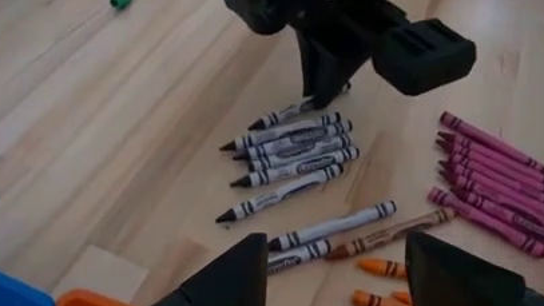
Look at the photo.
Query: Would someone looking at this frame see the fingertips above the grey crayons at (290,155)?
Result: no
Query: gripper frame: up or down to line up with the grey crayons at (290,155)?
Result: down
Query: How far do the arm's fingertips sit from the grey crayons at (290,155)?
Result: 198 millimeters
